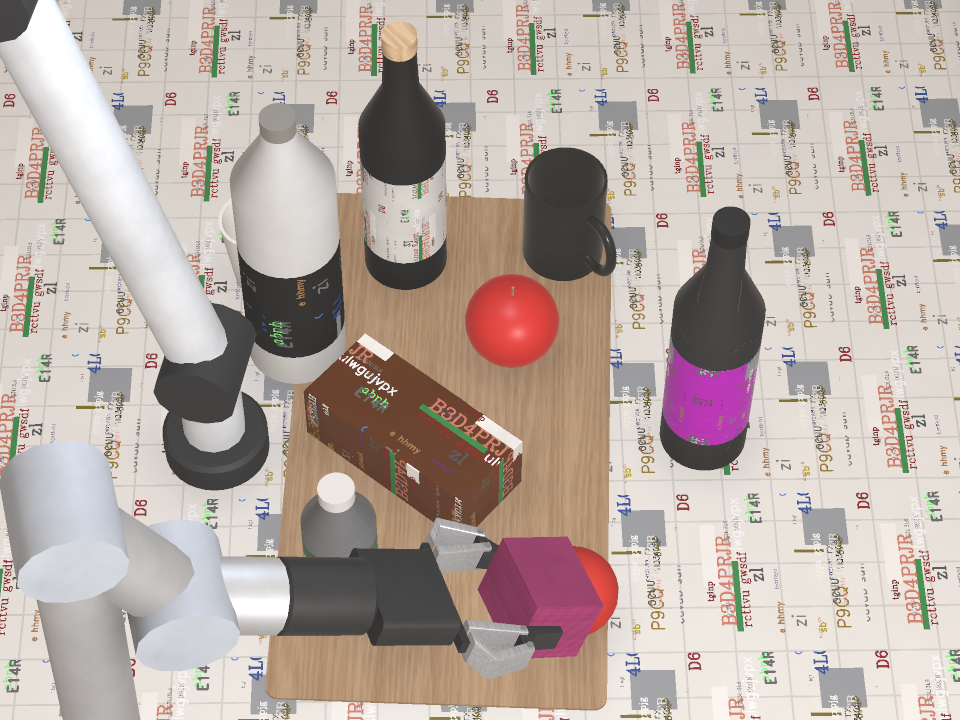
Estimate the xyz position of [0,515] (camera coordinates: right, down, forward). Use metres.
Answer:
(-0.414, 0.134, 2.200)

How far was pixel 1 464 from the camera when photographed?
223.0 centimetres

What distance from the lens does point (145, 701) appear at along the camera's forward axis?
6.875 feet

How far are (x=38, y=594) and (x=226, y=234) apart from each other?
2.410 feet

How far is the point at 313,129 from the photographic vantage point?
2.456m

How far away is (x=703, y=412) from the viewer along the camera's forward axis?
215.8cm

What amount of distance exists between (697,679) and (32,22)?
772mm

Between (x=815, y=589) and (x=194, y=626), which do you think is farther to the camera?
(x=815, y=589)

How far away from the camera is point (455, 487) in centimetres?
213.8

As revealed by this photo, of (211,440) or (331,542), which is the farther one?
(211,440)

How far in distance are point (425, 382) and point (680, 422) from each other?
0.729 ft

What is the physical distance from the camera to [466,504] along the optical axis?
7.027 feet

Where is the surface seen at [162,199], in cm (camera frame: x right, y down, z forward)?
(-30.0, -15.1, 240.5)

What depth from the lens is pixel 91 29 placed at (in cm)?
253.1

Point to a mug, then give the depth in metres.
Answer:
[566,216], 2.270 metres

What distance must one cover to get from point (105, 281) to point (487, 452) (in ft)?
1.399

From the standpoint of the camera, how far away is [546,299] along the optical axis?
2.251 meters

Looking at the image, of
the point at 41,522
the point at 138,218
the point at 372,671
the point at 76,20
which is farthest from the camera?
the point at 76,20
